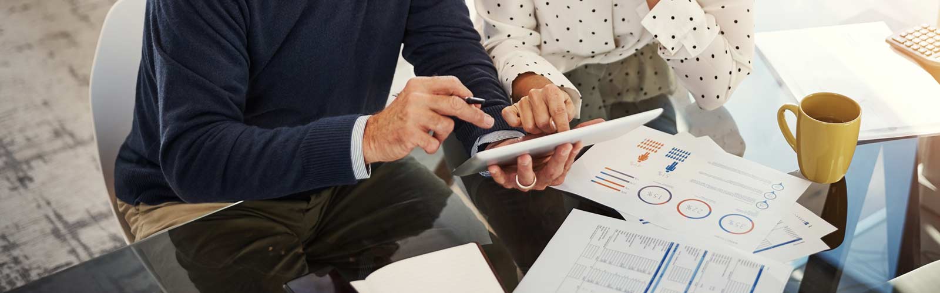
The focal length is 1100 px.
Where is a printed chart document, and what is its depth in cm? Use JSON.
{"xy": [685, 187], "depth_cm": 121.8}
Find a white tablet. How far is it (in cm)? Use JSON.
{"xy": [554, 141], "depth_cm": 116.9}
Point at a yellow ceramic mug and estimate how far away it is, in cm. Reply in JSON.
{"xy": [823, 134], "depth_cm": 119.1}
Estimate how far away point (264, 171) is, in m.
1.198
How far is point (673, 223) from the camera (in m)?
1.161
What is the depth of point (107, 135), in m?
1.402
